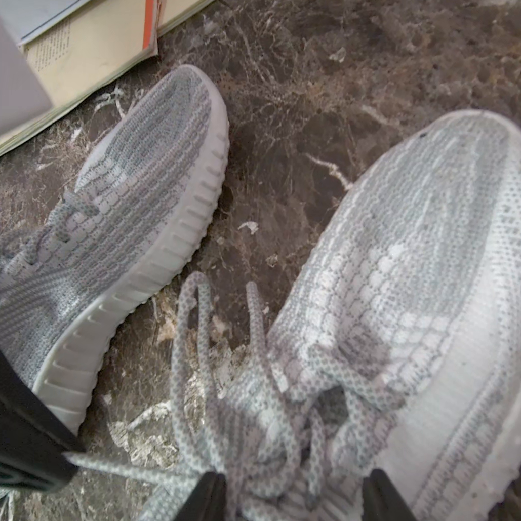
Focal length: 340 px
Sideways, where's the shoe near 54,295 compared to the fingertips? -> 123 millimetres to the left
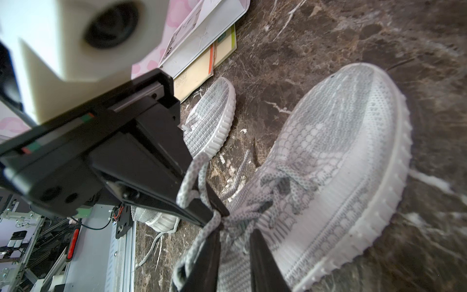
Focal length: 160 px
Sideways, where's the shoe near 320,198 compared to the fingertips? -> 59 millimetres to the right
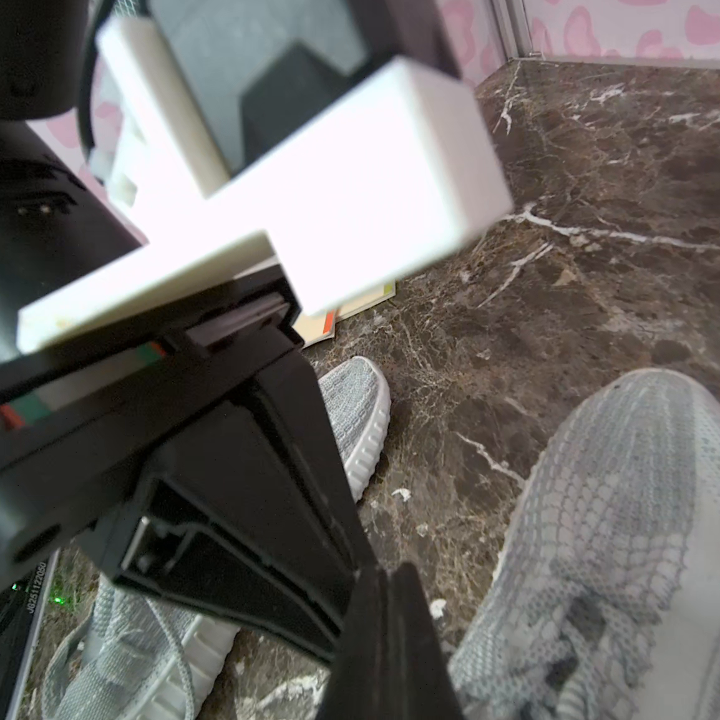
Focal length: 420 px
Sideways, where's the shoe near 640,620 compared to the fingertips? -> 83 millimetres to the right
